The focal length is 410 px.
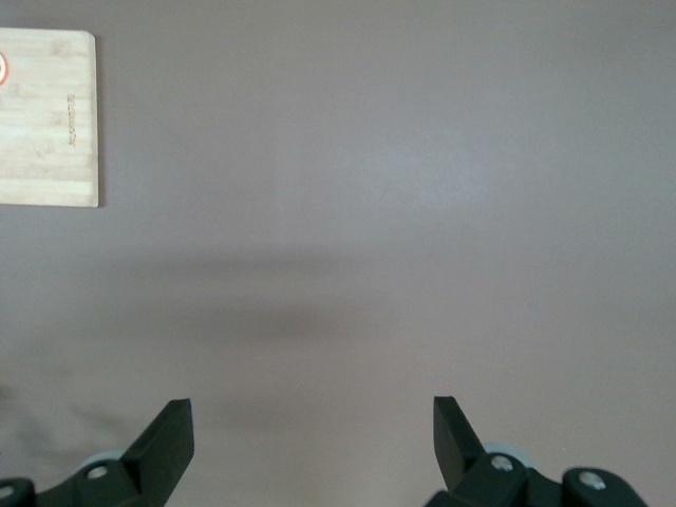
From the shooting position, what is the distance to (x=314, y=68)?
563 millimetres

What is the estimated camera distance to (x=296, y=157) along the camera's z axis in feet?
1.895

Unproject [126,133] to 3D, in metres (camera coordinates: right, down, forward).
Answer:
(-0.308, -0.175, 0.583)

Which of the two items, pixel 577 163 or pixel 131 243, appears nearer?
pixel 577 163

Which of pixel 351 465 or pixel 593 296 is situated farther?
pixel 351 465

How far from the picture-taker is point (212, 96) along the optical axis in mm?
573

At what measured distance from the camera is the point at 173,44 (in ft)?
1.861

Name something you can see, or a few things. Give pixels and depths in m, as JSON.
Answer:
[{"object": "table", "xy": [311, 418], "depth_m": 0.619}]

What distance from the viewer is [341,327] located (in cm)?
60.2

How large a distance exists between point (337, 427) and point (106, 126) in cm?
55.9

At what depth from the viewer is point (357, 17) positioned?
0.554 metres

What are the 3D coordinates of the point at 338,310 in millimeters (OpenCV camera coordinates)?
(-3, 80, 599)

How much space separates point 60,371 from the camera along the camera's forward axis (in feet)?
2.061

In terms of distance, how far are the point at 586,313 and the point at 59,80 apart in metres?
0.819

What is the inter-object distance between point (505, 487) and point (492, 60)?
0.583m

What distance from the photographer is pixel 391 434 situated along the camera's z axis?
2.024ft

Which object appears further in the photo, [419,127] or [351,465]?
[351,465]

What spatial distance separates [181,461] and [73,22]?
2.196 feet
